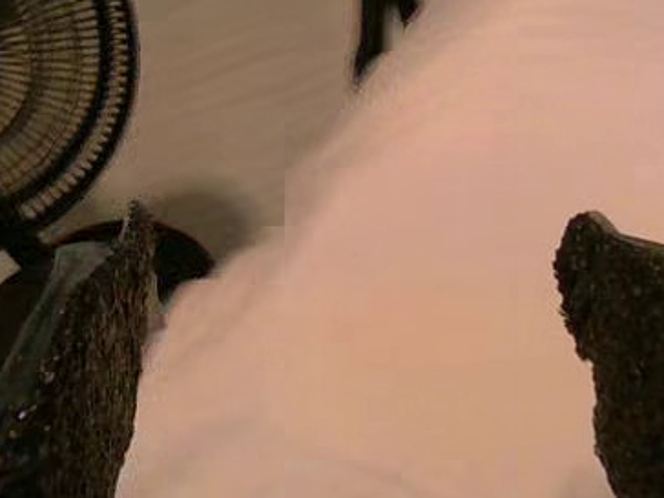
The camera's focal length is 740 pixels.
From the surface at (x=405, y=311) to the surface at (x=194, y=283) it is 8 centimetres.
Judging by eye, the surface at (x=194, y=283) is 25 centimetres from the camera.
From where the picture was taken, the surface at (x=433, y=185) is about 23 centimetres away.
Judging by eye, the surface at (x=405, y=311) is 21 centimetres from the camera.
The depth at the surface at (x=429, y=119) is 25 centimetres.
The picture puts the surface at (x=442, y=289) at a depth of 21 centimetres.
